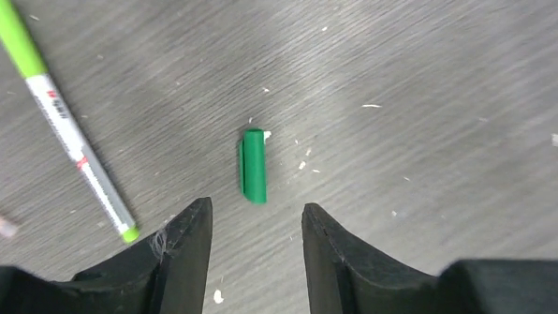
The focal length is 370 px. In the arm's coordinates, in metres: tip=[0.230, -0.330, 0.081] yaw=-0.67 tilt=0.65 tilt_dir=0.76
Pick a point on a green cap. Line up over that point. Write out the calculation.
Green cap: pixel (253, 163)
Spot straight below the gripper: (243, 168)
Offset right in the image ≈ 0.005 m
Offset up in the image ≈ 0.004 m
Image right, in the arm's axes = (cos(yaw), sin(yaw)) = (cos(-0.67), sin(-0.67)) = (0.784, -0.621)
Image up, in the arm's axes = (-sin(yaw), cos(yaw)) = (0.621, 0.784)
Move = offset right * image right + offset up * image up = 0.005 * (0.784, -0.621) + 0.004 * (0.621, 0.784) = (0.006, 0.000) m
Goal = tip + move = (0.230, -0.330) + (0.006, 0.000) = (0.236, -0.330) m
Distance to move = sqrt(0.006^2 + 0.000^2) = 0.006 m
Lined up already (within 0.02 m)? 0.006 < 0.02, so yes
